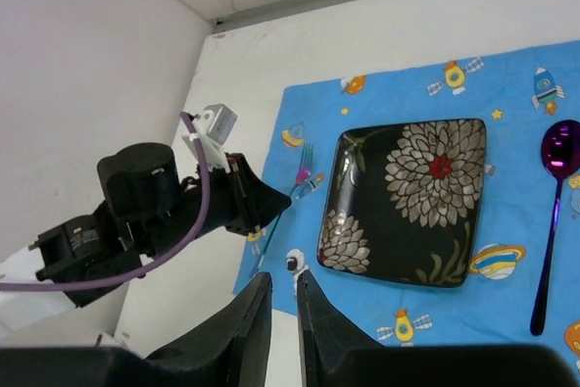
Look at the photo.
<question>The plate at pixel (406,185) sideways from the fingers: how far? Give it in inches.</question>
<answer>5.5 right</answer>
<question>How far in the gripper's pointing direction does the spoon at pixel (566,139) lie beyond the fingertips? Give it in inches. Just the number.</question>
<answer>8.5</answer>
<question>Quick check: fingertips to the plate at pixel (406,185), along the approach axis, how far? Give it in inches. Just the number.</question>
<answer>10.3</answer>
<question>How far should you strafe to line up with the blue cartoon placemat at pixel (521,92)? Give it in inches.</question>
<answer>9.9 right</answer>
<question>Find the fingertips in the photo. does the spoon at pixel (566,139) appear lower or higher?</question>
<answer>higher</answer>
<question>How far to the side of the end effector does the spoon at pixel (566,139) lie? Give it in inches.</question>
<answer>10.3 right</answer>
